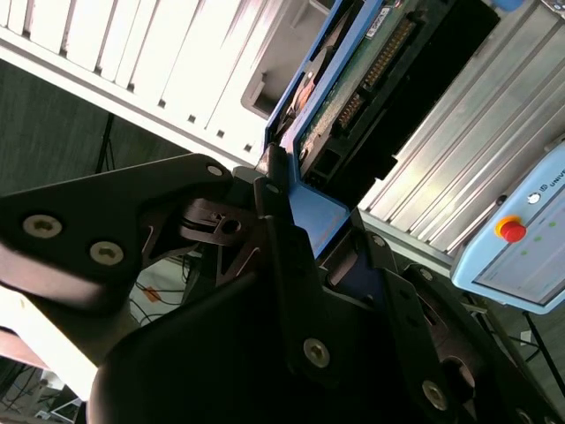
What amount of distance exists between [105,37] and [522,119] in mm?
519

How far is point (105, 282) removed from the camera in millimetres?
64

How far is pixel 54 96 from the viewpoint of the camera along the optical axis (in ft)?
4.02

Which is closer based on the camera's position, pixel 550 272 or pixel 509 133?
pixel 509 133

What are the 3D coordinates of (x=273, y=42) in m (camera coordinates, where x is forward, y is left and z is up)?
(0.390, 0.009, 0.187)

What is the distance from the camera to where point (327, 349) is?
69 mm

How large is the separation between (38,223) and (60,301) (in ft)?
0.05

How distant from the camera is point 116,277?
0.07 metres

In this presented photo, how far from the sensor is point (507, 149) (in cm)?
46.8

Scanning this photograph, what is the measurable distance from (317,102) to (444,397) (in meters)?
0.12

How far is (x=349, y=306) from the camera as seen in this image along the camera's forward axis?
0.09m

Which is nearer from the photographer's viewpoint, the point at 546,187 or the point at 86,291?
the point at 86,291

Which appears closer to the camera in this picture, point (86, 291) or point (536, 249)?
point (86, 291)

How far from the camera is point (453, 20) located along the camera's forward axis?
10.5 centimetres

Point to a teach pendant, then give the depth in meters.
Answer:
(521, 230), 0.467 meters

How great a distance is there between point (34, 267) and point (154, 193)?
0.03 metres

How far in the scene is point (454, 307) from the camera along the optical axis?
0.363 ft

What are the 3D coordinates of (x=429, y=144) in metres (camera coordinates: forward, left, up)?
(0.463, -0.197, 0.087)
